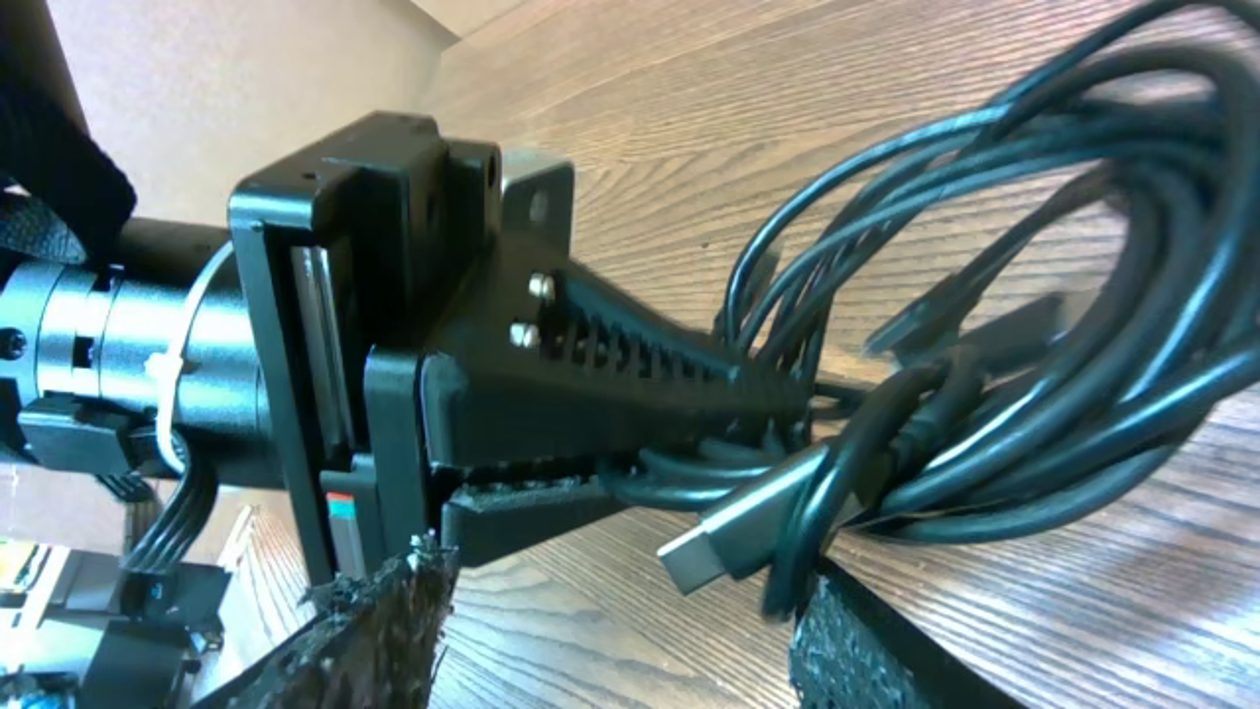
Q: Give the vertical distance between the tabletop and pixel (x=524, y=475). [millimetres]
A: 187 mm
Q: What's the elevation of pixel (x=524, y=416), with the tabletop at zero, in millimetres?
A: 197 mm
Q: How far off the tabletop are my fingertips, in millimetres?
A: 188 mm
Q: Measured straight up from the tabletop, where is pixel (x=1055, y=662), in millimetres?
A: 0 mm
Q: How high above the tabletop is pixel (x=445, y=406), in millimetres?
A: 210 mm
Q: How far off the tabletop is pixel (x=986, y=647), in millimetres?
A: 0 mm
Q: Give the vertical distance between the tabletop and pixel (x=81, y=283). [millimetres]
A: 259 mm
